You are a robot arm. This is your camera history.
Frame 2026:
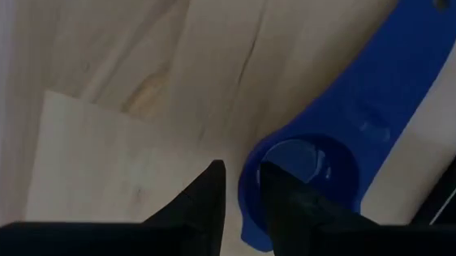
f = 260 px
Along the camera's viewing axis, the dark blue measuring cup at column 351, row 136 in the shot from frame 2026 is 109 mm out.
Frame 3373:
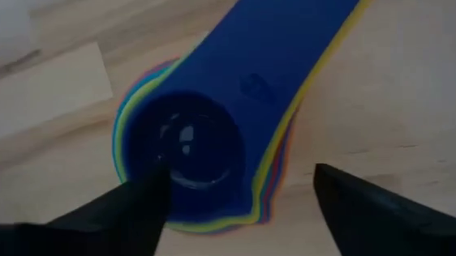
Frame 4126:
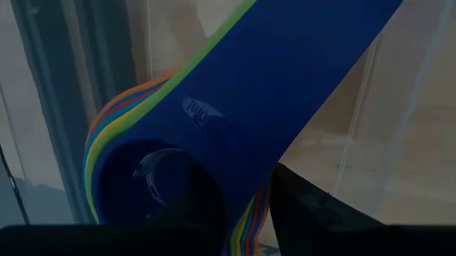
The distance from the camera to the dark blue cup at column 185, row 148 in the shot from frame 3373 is 124 mm.
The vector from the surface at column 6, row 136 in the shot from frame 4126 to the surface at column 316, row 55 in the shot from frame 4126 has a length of 300 mm.
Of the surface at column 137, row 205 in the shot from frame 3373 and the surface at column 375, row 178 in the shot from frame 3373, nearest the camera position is the surface at column 137, row 205 in the shot from frame 3373.
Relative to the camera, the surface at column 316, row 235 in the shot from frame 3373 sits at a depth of 167 mm.
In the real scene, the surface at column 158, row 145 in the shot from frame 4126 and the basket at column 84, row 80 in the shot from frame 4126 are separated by 102 mm, point to point.
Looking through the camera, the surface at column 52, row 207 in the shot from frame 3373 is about 217 mm away.
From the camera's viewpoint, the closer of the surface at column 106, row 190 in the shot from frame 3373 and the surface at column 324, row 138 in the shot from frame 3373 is the surface at column 324, row 138 in the shot from frame 3373.
